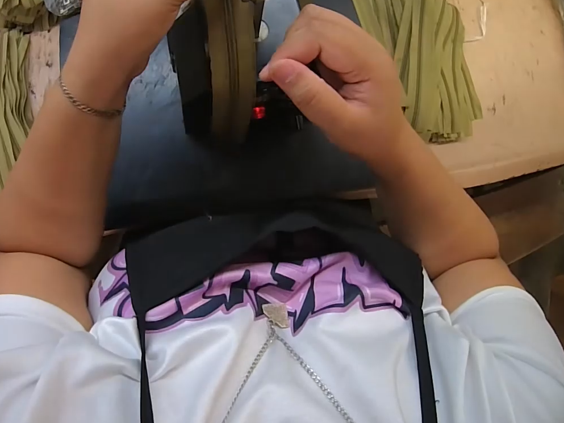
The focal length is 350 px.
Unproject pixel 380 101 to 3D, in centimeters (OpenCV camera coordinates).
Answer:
(6.3, -6.6, 20.5)

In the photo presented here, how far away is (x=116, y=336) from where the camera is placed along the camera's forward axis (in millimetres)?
195

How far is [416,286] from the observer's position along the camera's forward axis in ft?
0.839

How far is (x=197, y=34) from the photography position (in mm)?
232

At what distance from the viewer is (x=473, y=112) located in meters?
0.464

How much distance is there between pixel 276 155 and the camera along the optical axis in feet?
1.286

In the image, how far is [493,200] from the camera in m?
0.735

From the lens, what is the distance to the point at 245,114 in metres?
0.270

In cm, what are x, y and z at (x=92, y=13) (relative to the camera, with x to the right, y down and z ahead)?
(-10.7, -11.3, 15.5)

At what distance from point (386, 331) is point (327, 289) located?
0.171 feet

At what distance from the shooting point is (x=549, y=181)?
2.477 feet

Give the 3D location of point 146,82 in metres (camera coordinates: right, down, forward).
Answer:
(-0.159, -0.153, 0.373)

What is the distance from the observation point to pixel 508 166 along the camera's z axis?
499 millimetres
